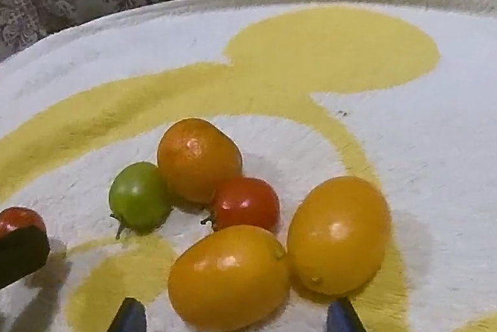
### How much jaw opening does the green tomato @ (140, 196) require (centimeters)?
2.8

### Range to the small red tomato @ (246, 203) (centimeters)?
15.3

